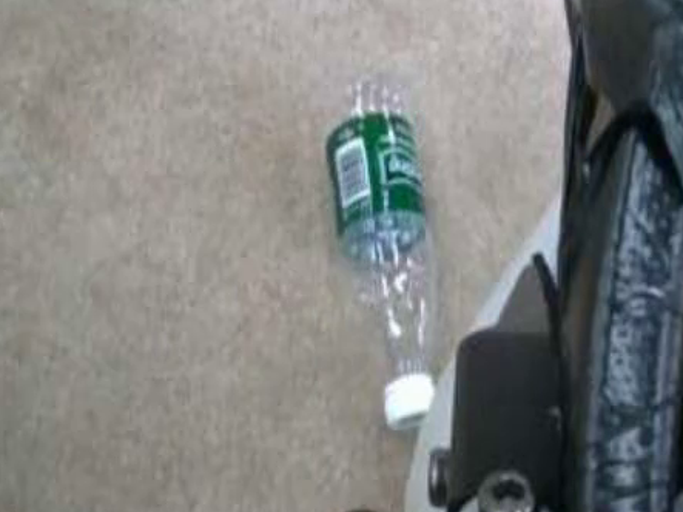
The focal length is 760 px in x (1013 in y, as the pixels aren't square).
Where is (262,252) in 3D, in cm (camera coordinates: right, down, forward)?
(-4.8, -0.1, 51.3)

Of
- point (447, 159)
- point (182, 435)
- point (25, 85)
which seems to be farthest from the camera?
point (447, 159)

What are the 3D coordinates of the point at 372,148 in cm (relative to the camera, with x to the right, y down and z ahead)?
(2.2, -5.1, 49.3)

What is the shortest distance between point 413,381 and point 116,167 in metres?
0.212

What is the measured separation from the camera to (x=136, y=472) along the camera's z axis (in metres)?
0.443

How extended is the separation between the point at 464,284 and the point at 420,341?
0.083 m

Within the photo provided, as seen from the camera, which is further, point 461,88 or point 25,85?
point 461,88

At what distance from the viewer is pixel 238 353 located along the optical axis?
483mm

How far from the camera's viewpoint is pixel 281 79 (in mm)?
567

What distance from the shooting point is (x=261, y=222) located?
52.1cm

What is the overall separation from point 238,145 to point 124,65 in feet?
0.266

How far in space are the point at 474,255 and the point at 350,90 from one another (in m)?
0.131

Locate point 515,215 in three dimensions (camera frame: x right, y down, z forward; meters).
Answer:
(0.138, -0.024, 0.583)

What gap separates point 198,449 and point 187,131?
0.165m

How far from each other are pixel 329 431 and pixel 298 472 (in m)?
0.028

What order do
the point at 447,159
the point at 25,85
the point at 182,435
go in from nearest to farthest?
the point at 182,435 → the point at 25,85 → the point at 447,159

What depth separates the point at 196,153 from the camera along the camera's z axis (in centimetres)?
52.8

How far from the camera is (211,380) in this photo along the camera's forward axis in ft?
1.551

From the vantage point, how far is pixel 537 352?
11.7cm

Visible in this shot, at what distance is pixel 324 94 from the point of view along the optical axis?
57.3 cm

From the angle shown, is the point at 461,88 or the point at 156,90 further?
the point at 461,88

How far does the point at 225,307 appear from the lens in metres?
0.492
